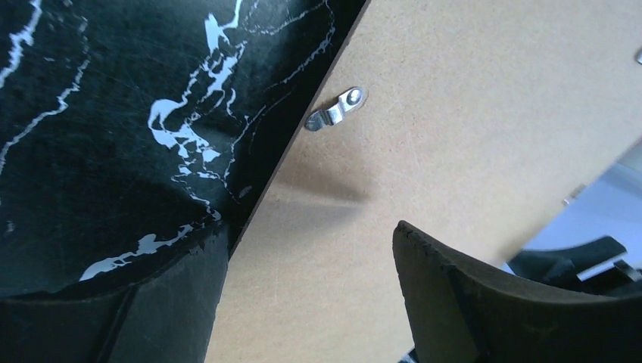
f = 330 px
Question: In terms of distance from the camera, by what margin does the point at (332, 298) exceed the point at (487, 66)?
Answer: 63 mm

Question: In terms of distance from the camera, by what margin does the point at (450, 192) exceed the point at (268, 146)?
Answer: 63 mm

Question: In terms of distance from the camera, by what margin does the point at (400, 106) exceed the point at (363, 46)?
Answer: 24 mm

